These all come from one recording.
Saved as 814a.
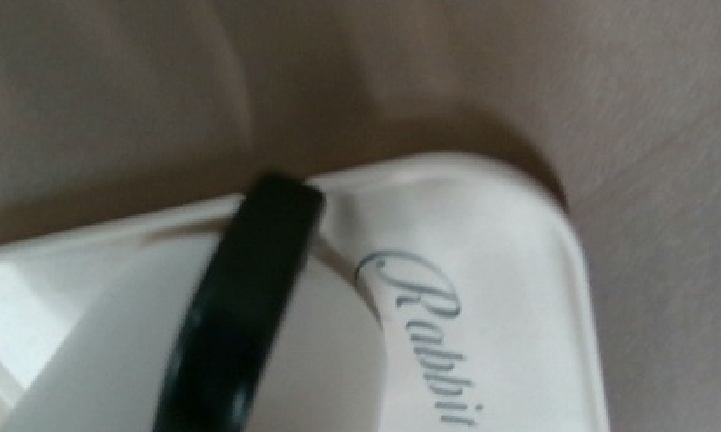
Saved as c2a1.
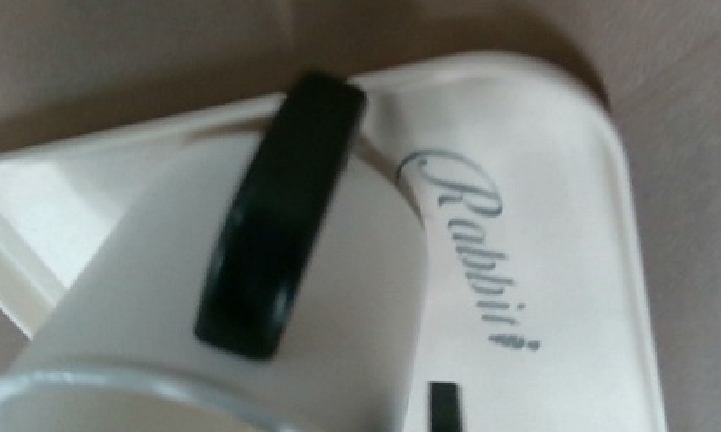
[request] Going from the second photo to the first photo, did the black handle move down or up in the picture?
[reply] down
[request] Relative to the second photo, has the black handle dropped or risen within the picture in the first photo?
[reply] dropped
